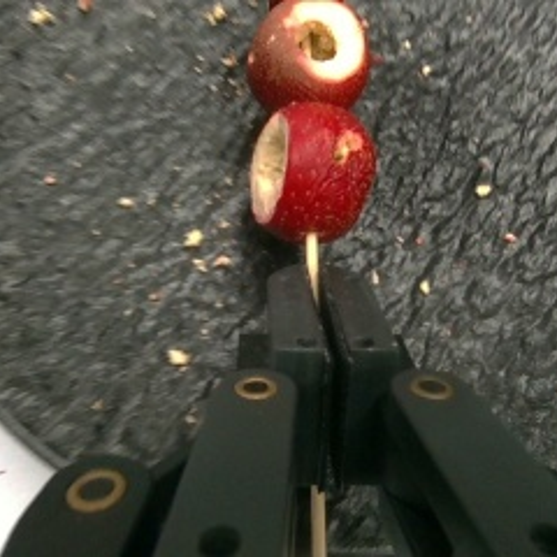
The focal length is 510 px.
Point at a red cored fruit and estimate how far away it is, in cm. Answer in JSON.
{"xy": [314, 147], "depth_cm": 9.1}
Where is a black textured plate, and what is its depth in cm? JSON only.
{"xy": [89, 110], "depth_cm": 13.7}
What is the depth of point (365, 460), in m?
0.08
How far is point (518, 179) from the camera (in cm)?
14.7
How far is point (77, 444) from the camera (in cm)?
9.9
